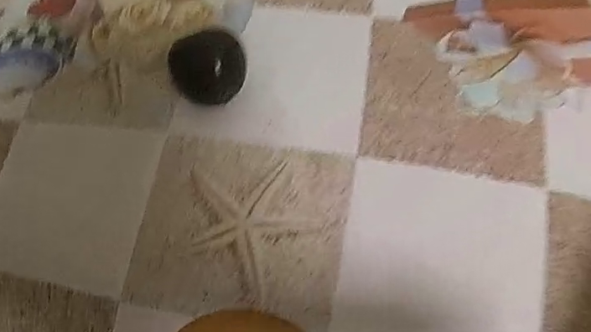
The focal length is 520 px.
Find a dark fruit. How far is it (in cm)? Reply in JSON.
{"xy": [204, 60], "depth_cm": 16.2}
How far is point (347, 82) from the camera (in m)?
0.17
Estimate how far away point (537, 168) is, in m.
0.15
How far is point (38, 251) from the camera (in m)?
0.17
